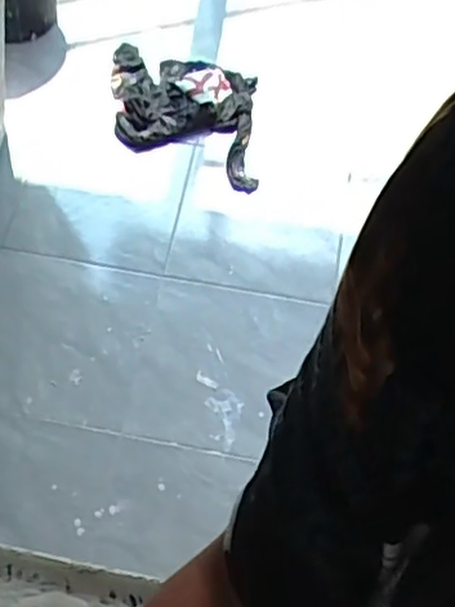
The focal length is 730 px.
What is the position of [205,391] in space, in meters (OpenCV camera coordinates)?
(-0.046, 0.183, 1.507)

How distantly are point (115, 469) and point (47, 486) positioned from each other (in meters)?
0.14

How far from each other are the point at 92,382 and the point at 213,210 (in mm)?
514

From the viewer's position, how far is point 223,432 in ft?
4.83

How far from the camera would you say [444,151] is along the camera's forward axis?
0.23m

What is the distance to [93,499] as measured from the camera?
140.9cm

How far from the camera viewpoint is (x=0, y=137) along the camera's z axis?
1.70m

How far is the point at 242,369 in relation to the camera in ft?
5.05

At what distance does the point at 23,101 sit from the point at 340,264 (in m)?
0.95

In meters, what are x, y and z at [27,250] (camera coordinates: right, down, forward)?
(-0.466, -0.123, 1.685)

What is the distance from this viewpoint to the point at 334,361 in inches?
10.72

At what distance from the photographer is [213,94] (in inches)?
71.12

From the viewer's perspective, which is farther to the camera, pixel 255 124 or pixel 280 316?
pixel 255 124

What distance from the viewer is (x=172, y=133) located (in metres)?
1.78

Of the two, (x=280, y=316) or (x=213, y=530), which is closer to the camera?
(x=213, y=530)

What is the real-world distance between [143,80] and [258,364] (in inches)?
29.79

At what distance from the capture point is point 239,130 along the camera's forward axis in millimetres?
1769

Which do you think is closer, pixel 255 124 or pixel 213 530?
pixel 213 530

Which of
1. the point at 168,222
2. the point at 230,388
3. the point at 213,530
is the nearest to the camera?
the point at 213,530

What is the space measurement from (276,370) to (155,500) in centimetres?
38.1

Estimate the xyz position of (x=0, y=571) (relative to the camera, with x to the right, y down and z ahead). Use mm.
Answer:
(-292, 345, 898)

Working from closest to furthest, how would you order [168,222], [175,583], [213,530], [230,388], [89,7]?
[175,583]
[213,530]
[230,388]
[168,222]
[89,7]

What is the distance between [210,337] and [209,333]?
1.0 cm
